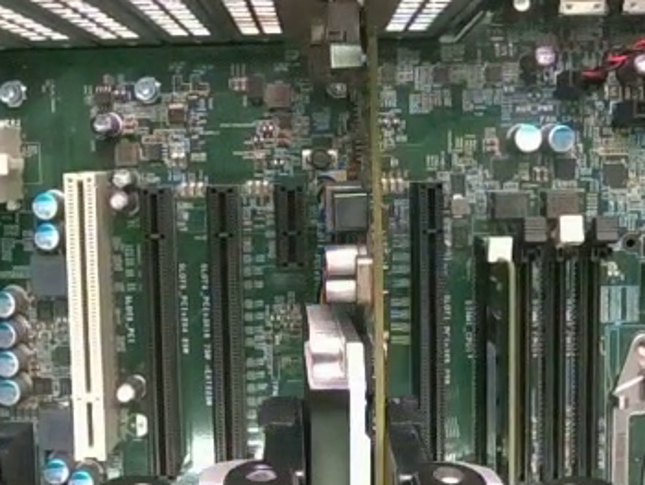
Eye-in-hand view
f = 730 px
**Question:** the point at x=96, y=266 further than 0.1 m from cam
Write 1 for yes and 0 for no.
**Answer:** 1

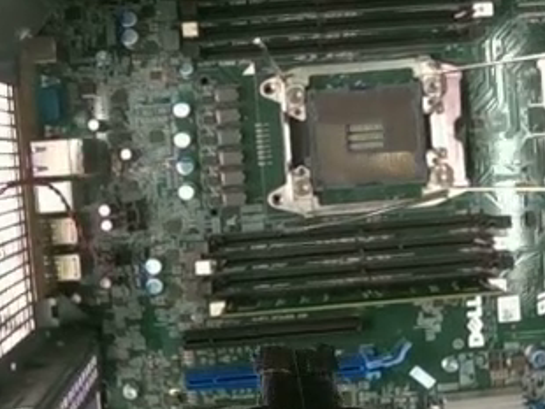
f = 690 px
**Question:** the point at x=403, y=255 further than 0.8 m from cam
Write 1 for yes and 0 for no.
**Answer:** 0

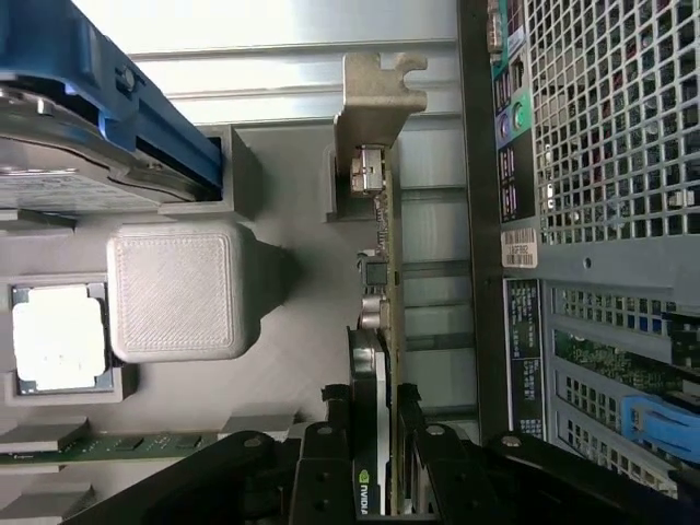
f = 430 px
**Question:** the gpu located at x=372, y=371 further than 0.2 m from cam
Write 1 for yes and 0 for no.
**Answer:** 0

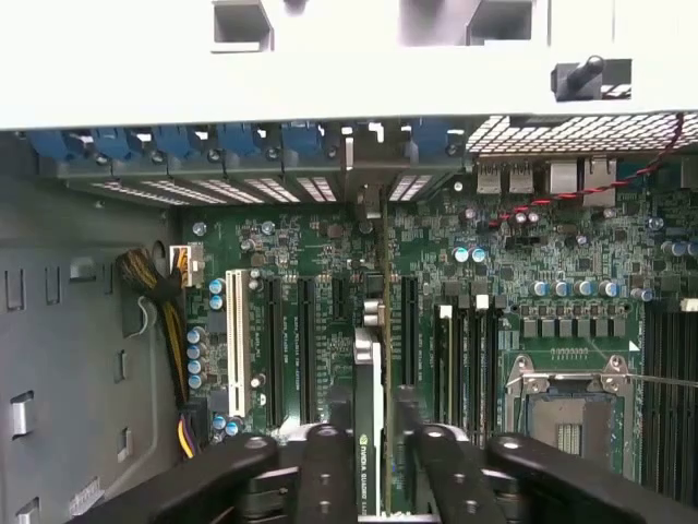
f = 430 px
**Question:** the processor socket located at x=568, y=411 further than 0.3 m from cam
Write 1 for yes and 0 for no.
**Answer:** 0

